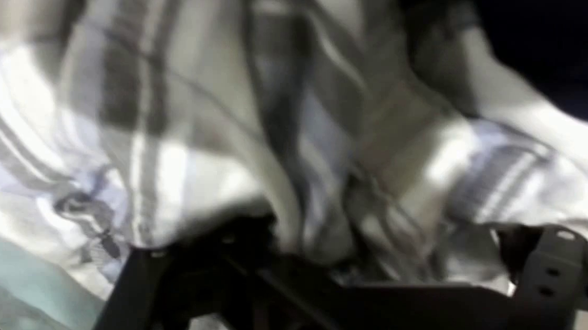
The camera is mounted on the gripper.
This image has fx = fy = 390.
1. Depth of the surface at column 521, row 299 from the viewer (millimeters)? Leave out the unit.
81
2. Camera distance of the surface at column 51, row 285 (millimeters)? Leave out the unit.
237
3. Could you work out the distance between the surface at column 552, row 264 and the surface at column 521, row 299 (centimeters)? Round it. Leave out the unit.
2
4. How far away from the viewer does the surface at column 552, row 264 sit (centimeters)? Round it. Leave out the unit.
9
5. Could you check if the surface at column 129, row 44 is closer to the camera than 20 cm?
yes
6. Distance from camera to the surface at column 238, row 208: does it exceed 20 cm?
no
